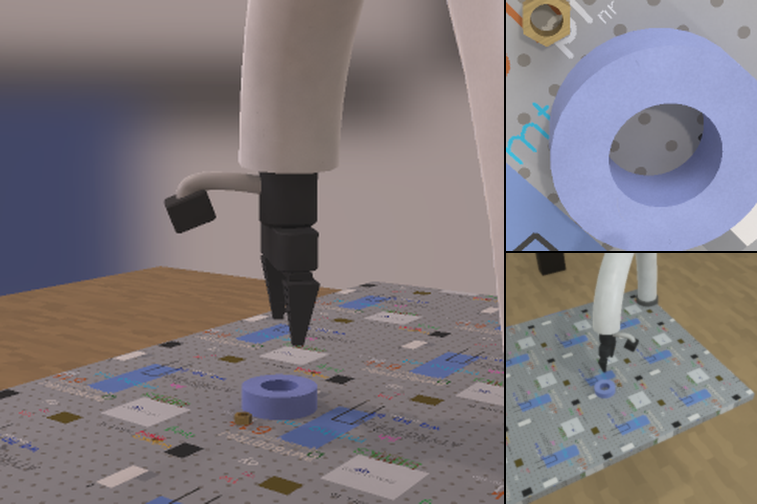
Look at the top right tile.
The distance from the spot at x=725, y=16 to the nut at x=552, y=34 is 51 millimetres.
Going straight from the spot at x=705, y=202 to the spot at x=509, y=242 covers 65 millimetres.
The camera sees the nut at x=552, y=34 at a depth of 156 millimetres.
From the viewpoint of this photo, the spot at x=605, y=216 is 166 millimetres away.
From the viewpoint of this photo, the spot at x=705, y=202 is 169 millimetres away.
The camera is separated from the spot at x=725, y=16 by 168 millimetres.
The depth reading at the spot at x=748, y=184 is 169 millimetres.
